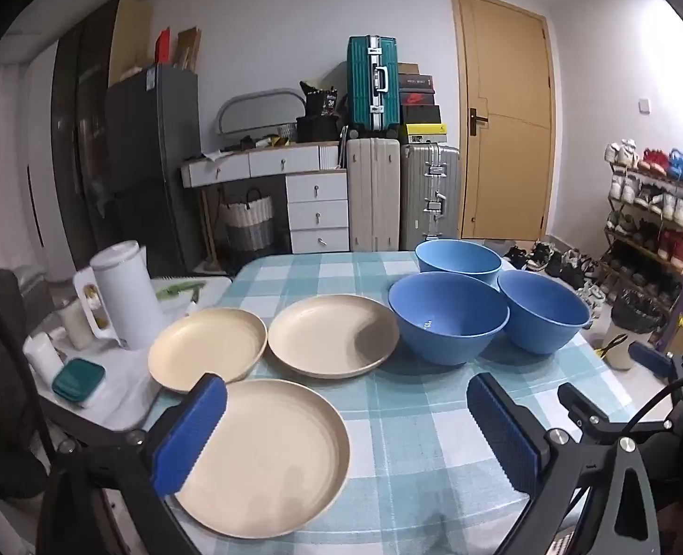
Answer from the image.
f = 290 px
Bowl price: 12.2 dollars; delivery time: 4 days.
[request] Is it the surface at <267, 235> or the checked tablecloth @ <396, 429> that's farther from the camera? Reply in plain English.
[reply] Looks like the surface at <267, 235>.
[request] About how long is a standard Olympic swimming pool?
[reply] A standard Olympic swimming pool is 50 metres long.
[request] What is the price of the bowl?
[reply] The bowl costs 12.2 dollars.
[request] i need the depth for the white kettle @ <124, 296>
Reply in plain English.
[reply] About 0.49 meters from the camera.
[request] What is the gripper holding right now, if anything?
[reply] Nothing
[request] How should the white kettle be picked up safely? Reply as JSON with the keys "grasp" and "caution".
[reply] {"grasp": "hold it firmly by the handle and keep it upright", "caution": "it may contain hot water, so move it slowly"}
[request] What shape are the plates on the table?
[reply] Round
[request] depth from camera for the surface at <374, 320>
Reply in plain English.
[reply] Maybe 0.46 meters.
